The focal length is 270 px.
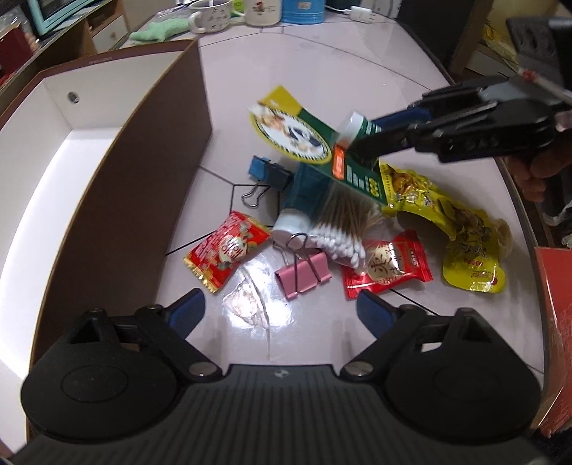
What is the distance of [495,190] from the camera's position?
286 mm

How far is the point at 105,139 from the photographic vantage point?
0.923 ft

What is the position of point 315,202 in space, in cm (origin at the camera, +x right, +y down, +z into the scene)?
(2.8, -2.1, 22.0)

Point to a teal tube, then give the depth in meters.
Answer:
[300, 200], 0.219 meters

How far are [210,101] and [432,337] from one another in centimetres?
35.3

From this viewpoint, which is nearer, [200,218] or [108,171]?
[108,171]

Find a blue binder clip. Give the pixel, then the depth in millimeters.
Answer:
(266,174), 244 millimeters

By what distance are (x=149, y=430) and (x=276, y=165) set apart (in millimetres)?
231

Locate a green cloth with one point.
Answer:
(161, 28)

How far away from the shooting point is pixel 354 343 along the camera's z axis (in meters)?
0.20

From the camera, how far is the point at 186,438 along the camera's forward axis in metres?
0.04

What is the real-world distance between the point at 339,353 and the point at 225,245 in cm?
12.6

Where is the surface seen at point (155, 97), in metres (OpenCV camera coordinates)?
(-0.085, -0.088, 0.151)

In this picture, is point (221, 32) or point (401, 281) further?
point (221, 32)

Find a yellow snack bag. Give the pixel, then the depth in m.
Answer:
[457, 229], 0.227 m

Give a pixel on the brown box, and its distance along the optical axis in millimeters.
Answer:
(72, 150), 273 millimeters

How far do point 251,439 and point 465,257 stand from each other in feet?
0.88

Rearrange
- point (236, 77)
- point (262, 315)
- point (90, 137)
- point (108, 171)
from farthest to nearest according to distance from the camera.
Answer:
point (236, 77)
point (90, 137)
point (262, 315)
point (108, 171)

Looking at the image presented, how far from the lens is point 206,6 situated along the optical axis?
409 mm

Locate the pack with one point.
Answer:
(304,140)

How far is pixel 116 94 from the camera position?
9.46 inches

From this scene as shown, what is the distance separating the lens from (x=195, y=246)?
0.746 ft

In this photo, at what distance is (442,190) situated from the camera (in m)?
0.27
